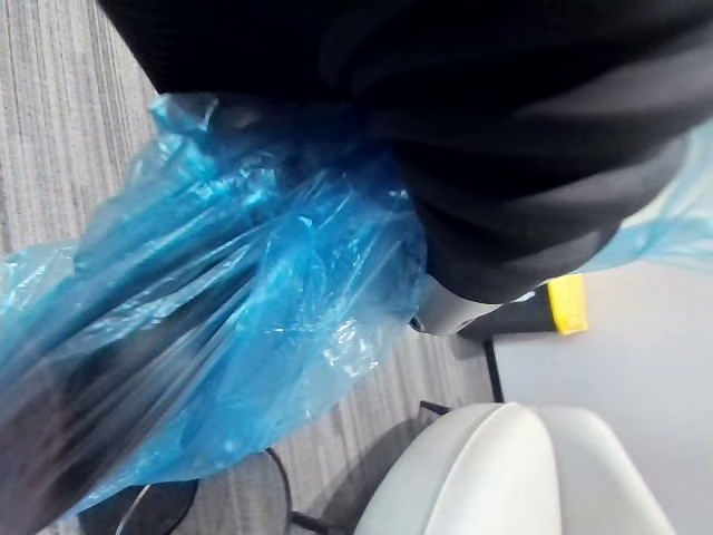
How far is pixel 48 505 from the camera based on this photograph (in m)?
0.100

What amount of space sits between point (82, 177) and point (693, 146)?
2.374 ft

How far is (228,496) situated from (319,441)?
0.221 metres

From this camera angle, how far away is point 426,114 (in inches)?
1.97

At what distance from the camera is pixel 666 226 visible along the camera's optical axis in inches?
2.79

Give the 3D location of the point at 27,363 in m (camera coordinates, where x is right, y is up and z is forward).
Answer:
(-0.072, -0.018, 0.072)

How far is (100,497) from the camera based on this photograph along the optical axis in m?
0.085

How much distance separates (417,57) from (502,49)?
1.1 centimetres

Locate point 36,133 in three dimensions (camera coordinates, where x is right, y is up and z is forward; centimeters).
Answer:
(-50.1, 22.0, 51.3)

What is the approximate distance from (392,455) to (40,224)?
3.130 feet

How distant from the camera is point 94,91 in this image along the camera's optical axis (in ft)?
1.895

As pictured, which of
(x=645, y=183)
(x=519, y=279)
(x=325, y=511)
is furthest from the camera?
(x=325, y=511)

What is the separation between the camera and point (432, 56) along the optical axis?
4.5 centimetres

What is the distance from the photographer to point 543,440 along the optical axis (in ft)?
2.702

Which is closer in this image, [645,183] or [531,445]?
[645,183]

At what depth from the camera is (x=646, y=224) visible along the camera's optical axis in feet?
0.229

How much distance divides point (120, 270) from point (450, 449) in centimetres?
82.0

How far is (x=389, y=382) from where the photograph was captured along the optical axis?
102.8 cm

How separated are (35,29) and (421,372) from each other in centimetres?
120.4

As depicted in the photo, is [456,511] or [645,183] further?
[456,511]

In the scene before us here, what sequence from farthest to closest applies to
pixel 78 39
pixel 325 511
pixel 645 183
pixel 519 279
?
pixel 325 511, pixel 78 39, pixel 519 279, pixel 645 183

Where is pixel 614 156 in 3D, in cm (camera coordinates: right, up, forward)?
(3.2, 1.5, 4.3)

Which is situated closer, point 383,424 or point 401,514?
point 401,514
